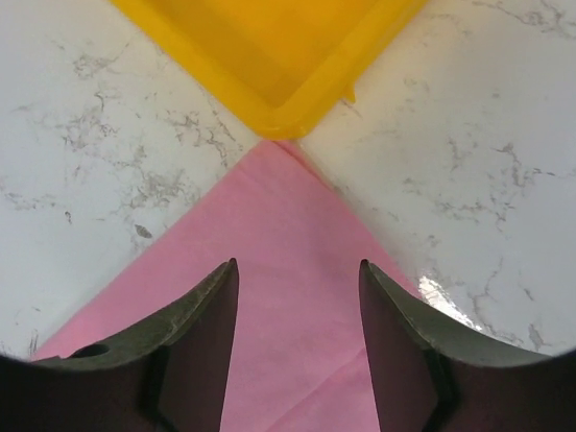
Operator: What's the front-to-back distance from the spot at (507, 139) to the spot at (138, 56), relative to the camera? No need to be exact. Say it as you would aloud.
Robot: Fifty-seven millimetres
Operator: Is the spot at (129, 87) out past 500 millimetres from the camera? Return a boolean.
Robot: False
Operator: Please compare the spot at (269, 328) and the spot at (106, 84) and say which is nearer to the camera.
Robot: The spot at (269, 328)
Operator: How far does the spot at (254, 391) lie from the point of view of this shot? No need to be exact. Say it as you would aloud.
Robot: Two hundred twenty-eight millimetres
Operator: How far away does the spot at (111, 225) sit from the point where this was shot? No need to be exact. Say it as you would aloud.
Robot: Two hundred sixty-one millimetres
